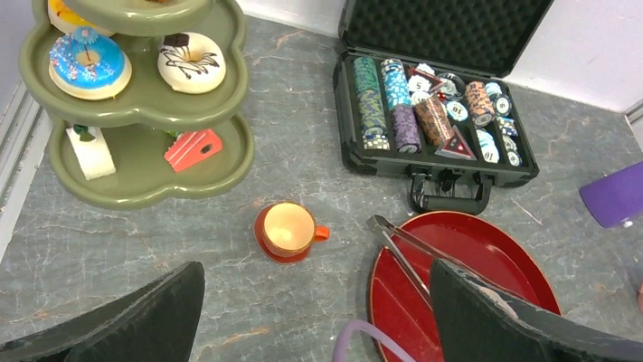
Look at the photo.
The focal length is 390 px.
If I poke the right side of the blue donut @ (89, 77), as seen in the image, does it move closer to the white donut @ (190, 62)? no
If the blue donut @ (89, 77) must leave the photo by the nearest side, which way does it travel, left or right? left
